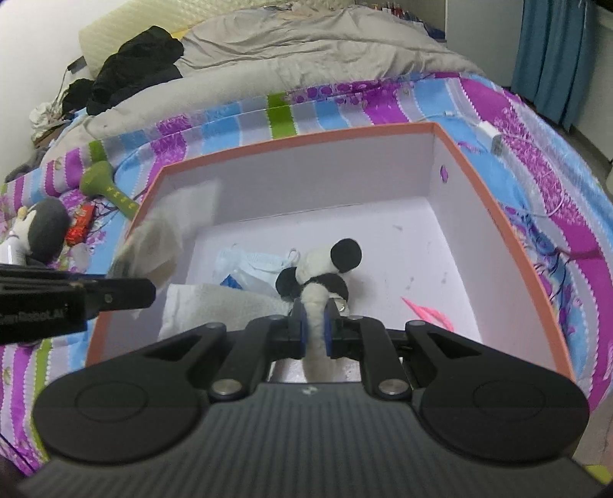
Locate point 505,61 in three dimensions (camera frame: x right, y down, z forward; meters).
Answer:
(1.390, -1.266, 1.369)

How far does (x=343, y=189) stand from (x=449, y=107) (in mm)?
344

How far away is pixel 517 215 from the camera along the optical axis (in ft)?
1.03

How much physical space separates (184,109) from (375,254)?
515 millimetres

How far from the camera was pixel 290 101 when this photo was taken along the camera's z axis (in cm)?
54.2

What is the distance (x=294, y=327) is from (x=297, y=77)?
0.59 metres

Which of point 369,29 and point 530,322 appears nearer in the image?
point 530,322

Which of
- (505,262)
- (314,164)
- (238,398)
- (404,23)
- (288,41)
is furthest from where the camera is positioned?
(404,23)

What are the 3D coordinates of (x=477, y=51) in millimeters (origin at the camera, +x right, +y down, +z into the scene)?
(1089, -1223, 1315)

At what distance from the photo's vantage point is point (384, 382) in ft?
0.20

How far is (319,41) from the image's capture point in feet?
2.20

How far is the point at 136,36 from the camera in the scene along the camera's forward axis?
0.77 metres

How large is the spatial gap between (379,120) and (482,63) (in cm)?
167.0

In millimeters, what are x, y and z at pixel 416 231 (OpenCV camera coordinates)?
(129, -10, 331)

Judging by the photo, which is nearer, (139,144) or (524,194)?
(524,194)

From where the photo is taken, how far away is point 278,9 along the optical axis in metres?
0.88

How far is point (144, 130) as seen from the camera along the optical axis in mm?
543

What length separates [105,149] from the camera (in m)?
0.55

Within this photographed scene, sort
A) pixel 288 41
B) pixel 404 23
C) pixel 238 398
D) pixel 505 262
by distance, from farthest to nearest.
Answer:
pixel 404 23
pixel 288 41
pixel 505 262
pixel 238 398

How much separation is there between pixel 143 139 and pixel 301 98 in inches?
14.80

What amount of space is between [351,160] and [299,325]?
24.9 centimetres

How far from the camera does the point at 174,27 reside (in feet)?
4.10

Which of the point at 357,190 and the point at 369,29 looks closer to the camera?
the point at 357,190
